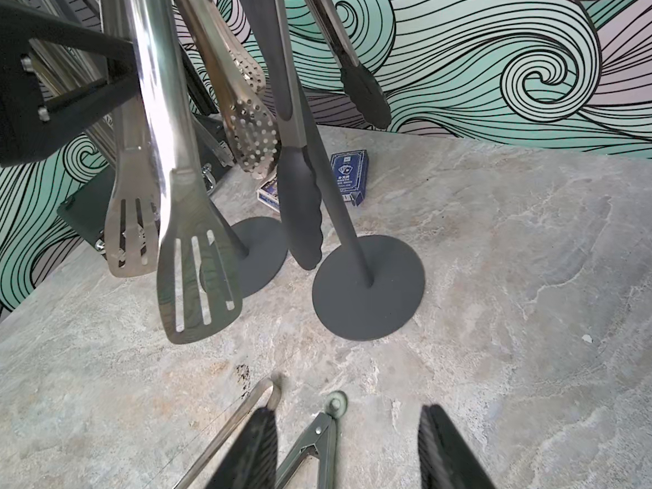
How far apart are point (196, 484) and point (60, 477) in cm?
17.4

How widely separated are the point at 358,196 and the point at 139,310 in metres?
0.357

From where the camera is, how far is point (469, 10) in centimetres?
45.4

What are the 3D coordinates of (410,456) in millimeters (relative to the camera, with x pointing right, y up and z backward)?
(78, -179, -353)

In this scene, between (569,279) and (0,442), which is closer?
(569,279)

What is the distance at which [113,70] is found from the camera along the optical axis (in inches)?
8.27

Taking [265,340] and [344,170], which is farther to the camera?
[344,170]

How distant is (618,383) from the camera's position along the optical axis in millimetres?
335

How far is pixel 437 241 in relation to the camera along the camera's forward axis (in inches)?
18.97

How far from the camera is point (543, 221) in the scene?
45.4 centimetres

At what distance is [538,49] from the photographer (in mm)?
444

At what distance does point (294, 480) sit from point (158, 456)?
0.524 ft

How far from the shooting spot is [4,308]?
70.4 cm

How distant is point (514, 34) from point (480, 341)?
0.355 m

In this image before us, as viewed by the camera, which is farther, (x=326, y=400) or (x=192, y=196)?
(x=326, y=400)

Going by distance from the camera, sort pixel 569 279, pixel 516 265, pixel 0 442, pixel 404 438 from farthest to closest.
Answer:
pixel 0 442 → pixel 516 265 → pixel 569 279 → pixel 404 438

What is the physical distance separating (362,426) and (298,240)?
198 millimetres

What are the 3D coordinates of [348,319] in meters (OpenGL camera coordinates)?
(0.028, -0.081, -0.451)

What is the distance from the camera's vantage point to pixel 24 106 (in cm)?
16.8

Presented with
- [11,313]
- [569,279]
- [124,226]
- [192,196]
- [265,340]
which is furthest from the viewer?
[11,313]

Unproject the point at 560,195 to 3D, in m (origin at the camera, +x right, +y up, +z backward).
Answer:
(0.305, 0.061, -0.469)

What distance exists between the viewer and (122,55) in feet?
0.664
